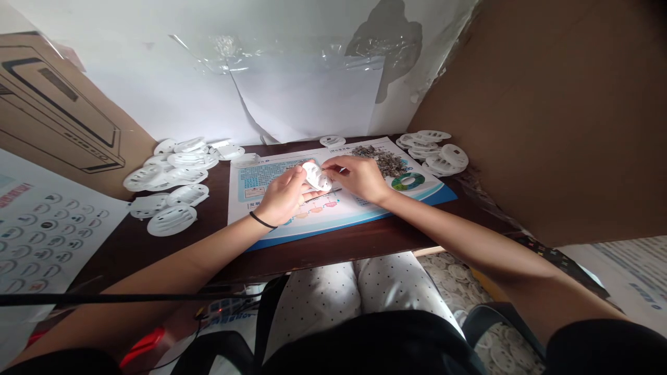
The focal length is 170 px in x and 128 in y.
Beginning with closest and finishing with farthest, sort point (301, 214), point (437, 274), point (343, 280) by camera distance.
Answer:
point (301, 214) → point (343, 280) → point (437, 274)

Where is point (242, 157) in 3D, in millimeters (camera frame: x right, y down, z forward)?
(-214, -96, 392)

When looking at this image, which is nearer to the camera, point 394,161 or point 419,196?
point 419,196

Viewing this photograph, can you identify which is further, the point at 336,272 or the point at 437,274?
the point at 437,274

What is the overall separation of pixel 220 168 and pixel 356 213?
344 millimetres

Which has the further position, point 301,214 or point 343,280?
point 343,280

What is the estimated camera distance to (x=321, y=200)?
1.045 feet

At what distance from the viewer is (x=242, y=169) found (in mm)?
377

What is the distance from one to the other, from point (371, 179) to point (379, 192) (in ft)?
0.09

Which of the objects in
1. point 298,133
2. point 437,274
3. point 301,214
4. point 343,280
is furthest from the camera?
point 437,274

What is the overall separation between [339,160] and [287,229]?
16.9 centimetres

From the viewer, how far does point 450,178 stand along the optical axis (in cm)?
35.7

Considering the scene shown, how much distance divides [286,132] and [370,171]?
312 mm

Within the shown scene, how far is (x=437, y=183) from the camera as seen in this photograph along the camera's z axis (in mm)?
347

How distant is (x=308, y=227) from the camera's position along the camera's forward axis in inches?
10.80

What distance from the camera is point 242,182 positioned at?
35.0cm

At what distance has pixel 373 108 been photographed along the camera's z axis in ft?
1.34

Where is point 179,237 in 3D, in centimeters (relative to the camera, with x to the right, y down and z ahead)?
(-24.0, 10.1, 26.0)

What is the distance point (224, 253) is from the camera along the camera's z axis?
0.21 m

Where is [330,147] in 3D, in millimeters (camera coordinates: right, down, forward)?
(-6, -144, 438)

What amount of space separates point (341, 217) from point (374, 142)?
0.992 feet

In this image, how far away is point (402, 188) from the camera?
0.34m

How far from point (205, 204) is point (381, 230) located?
1.080ft
